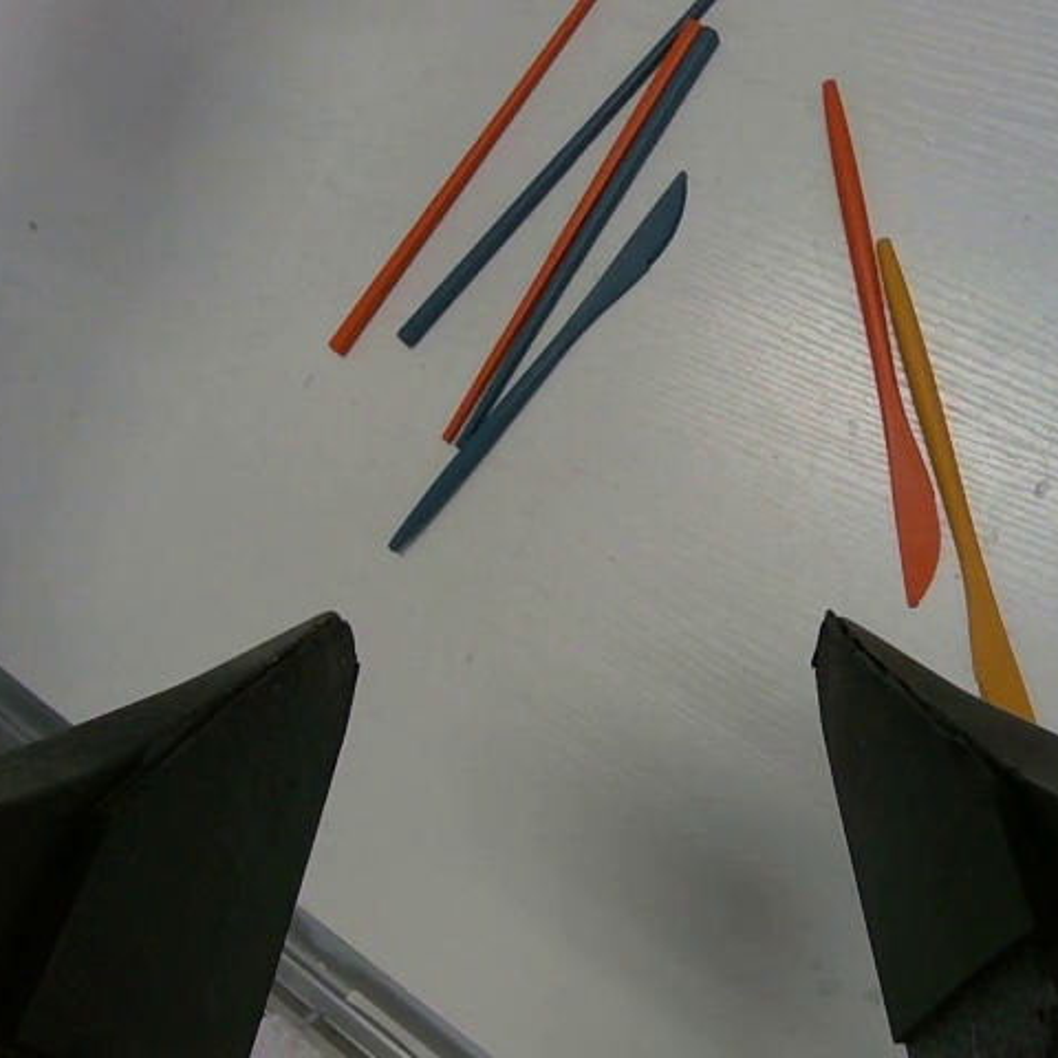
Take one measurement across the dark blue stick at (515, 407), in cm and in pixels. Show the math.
True size ≈ 18.1 cm
Edges: (402, 550), (685, 195)
Size in the image = √((685 - 402)² + (550 - 195)²) = 454 px
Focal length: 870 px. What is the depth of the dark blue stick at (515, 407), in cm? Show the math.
Distance = focal length × true size / size in the image = 870 × 18.1 / 454 = 34.7 cm
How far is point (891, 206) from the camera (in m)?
0.302
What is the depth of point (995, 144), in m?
0.292
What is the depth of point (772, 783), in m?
0.306
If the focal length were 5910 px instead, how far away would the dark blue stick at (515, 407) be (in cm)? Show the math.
Distance = focal length × true size / size in the image = 5910 × 18.1 / 454 = 235.6 cm
